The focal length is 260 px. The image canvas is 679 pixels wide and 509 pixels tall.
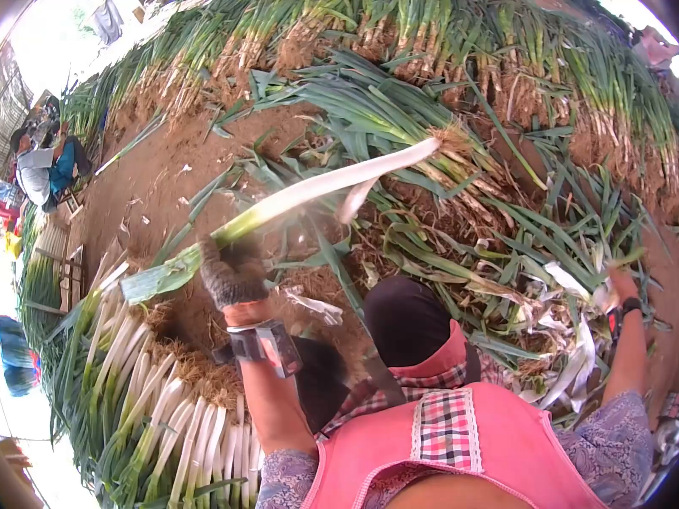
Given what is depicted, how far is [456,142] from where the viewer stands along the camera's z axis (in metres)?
0.777

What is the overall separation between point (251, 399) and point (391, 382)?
214 millimetres

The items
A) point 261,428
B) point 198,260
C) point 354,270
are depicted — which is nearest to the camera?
point 261,428

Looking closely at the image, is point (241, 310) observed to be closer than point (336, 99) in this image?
Yes

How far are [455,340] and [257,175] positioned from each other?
0.868 meters

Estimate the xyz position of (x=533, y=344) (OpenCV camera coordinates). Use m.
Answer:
(0.593, 0.283, 0.598)

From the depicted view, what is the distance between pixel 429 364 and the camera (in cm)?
34.9

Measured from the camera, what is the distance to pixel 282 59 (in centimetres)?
91.5

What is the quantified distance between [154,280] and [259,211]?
0.695ft

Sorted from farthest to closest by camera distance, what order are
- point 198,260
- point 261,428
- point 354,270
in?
point 354,270
point 198,260
point 261,428

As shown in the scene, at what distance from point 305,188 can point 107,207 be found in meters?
1.660

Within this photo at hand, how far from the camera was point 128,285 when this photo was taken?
14.05 inches

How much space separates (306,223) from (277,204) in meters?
0.534

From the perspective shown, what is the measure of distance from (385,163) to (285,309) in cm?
60.0

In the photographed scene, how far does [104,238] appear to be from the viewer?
1.067 meters

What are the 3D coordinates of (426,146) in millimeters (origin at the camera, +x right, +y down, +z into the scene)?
(111, -138, 300)

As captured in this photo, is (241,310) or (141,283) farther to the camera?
(141,283)

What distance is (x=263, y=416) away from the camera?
0.903 ft

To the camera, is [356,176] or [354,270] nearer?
[356,176]

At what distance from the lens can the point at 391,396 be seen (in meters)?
0.339

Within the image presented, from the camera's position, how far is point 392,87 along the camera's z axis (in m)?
0.795

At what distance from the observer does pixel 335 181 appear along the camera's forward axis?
1.011 feet

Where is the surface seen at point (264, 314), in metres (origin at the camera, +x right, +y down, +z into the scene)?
(-0.092, 0.073, 0.302)
